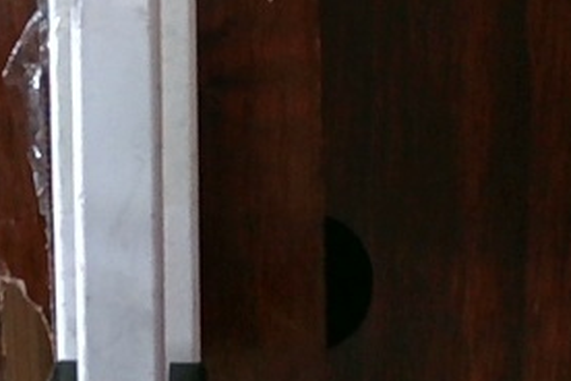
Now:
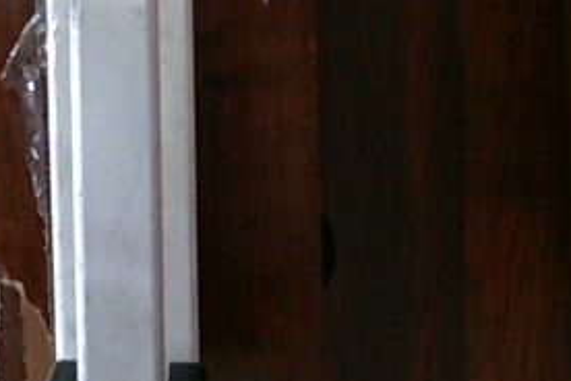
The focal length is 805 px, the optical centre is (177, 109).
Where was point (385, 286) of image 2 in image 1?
[430, 323]
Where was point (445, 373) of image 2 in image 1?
out of view
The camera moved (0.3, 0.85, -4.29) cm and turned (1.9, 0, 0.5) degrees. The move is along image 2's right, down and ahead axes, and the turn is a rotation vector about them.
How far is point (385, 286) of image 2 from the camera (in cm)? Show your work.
Match in image 1: (430, 323)
Lens distortion: small
Corrected for the turn = (430, 323) rotated by (-1.9, 0, -0.5) degrees = (434, 350)
Shift in y = 350 - 286 = 64 px
Pixels from centre = 350 - 109 = 241 px
Depth = (focal length · move down - pixels from centre · move ahead) / shift = (805 · 0.85 - 241 · (-4.29)) / 64 = (684.25 - (-1033.89)) / 64 = 1718.14 / 64 = 26.8 cm
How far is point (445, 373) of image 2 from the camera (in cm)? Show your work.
Match in image 1: out of view, so can't triangulate
Estimated depth ≈ 27.3 cm
